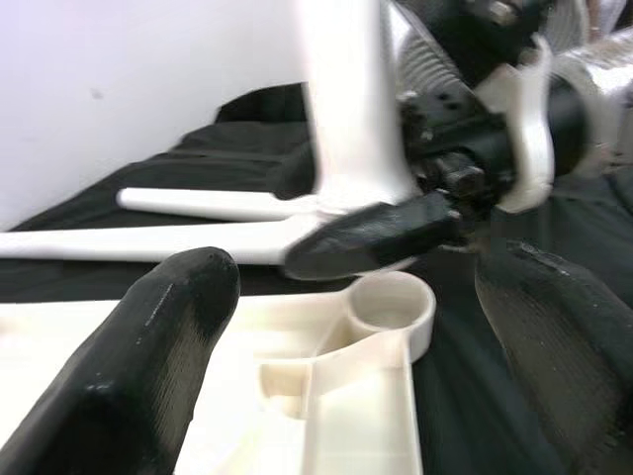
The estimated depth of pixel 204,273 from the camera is 0.083 m.
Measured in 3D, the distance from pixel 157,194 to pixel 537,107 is 0.391 m.
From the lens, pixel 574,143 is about 0.170 m away.
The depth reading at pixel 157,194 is 0.445 m.
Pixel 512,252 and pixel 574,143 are 0.112 m apart.
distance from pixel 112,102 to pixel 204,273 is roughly 0.536 m
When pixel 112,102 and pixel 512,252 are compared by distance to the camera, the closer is pixel 512,252.
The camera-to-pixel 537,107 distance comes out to 0.157 m.
